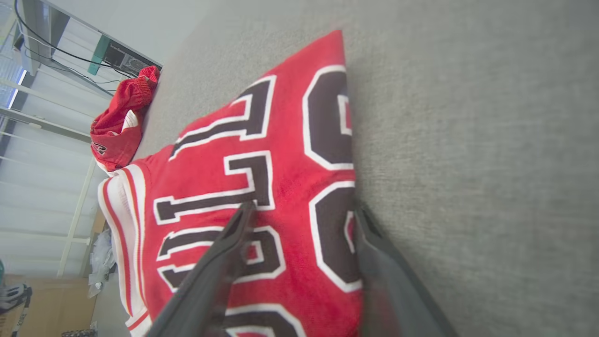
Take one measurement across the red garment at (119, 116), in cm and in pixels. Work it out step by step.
Actual size ~ 17.1 cm
Endpoints: (104, 171), (131, 79)
Size in pixels = sqrt((131 - 104)**2 + (171 - 79)**2) = 96 px
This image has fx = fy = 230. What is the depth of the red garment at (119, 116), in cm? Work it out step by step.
Distance = focal length * actual size / size in pixels = 230 * 17.1 / 96 = 41.0 cm
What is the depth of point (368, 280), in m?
0.07
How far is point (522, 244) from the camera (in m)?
0.06
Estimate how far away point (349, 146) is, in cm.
8.9
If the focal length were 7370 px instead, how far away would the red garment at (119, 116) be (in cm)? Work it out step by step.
Distance = focal length * actual size / size in pixels = 7370 * 17.1 / 96 = 1312.8 cm
